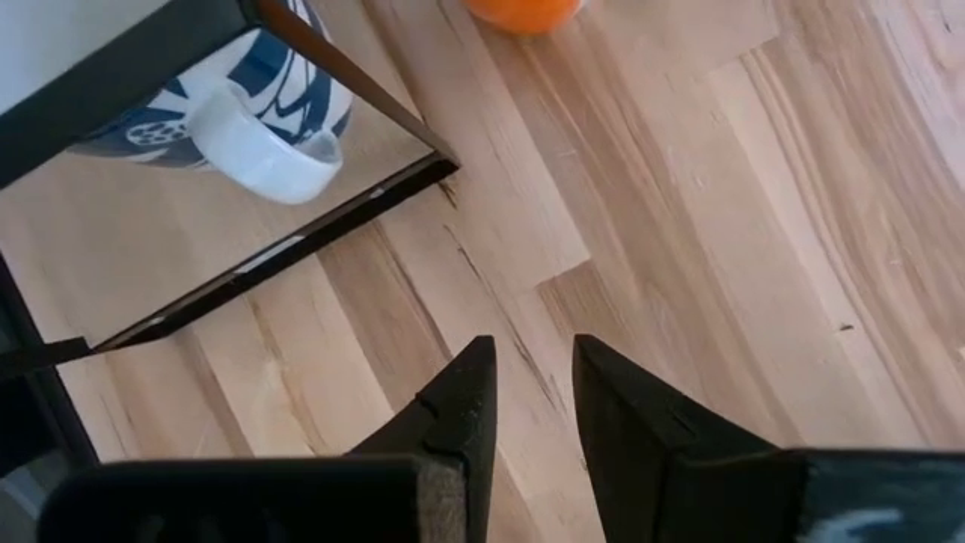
The blue-and-white mug near (246, 118) closer than 0.05 m to the fingertips? Return JSON.
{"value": false}
For the handle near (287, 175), what's the left/right correction for the gripper in metres? Return JSON. Count right as positive.
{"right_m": -0.066}
Give the along-axis distance from the fingertip plane to the orange mug near (520, 23). Use metres. Return JSON.
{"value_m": 0.138}
How far in front of the end effector tip, along its axis, is the handle in metres? Return JSON.
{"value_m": 0.036}
